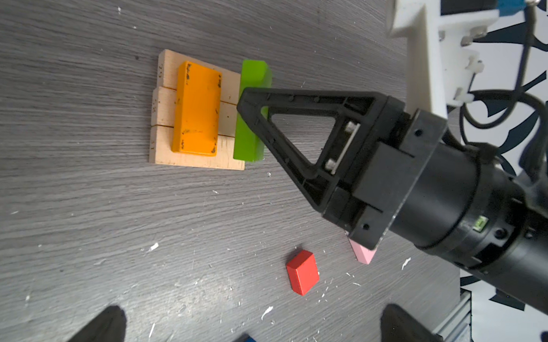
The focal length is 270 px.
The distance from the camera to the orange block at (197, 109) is 7.0 in.
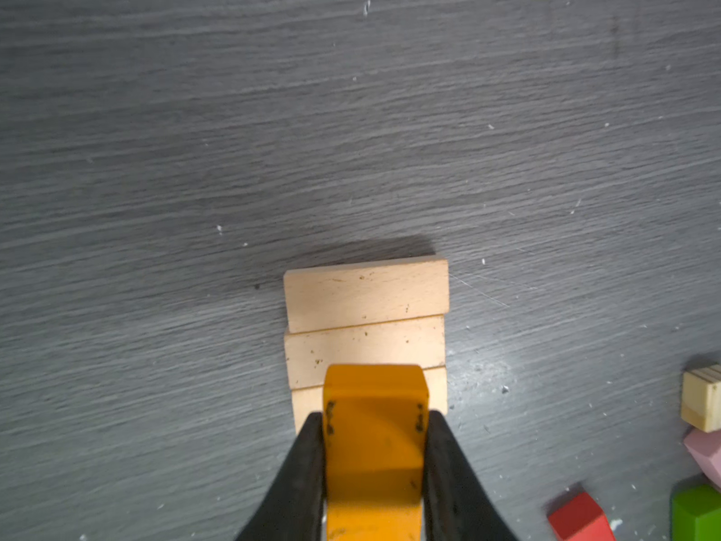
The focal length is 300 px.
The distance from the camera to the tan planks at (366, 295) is 5.3 in.
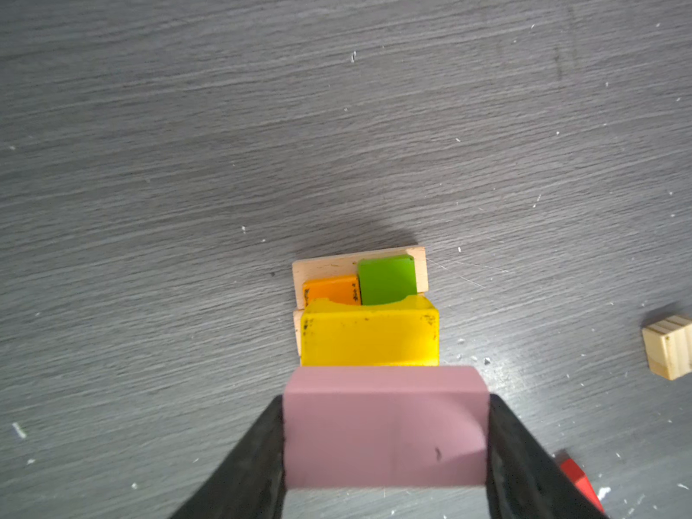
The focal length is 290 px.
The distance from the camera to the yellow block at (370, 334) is 4.8 in.
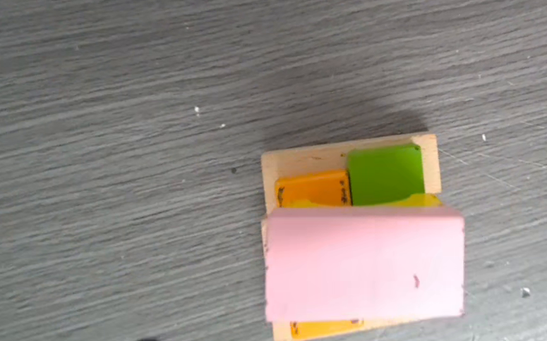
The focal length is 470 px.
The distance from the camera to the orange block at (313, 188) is 7.4 in.
